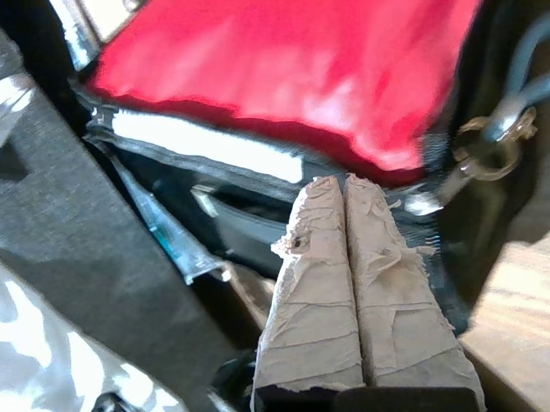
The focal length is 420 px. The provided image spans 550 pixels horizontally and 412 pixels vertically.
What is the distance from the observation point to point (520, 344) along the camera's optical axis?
1.504 feet

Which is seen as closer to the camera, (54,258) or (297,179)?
(297,179)

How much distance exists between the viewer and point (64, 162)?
0.719m

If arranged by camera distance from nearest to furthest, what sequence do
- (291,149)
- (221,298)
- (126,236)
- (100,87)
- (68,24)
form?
(291,149) → (100,87) → (68,24) → (126,236) → (221,298)

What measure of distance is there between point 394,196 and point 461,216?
0.131 feet

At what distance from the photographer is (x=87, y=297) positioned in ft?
2.625

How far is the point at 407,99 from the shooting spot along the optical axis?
17.7 centimetres

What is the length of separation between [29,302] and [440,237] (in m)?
0.752

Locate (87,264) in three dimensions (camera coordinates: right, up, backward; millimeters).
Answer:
(-344, -109, -785)

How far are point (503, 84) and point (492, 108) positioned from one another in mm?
21

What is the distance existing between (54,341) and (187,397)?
400 millimetres

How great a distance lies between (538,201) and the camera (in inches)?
12.96

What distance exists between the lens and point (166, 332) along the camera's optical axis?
3.116 feet

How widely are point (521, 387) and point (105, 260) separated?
2.376 feet

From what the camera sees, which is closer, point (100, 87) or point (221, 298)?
point (100, 87)

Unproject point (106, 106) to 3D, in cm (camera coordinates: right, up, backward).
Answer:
(-11.5, 6.8, -29.6)

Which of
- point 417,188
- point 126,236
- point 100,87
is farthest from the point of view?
point 126,236

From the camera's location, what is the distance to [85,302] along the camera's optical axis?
80.0cm

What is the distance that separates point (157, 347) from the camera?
0.942m

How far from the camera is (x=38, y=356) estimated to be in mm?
755

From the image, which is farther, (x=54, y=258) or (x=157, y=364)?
(x=157, y=364)

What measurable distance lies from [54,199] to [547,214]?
71.6 cm

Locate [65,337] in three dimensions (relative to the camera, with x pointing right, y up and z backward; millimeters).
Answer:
(-384, -243, -782)
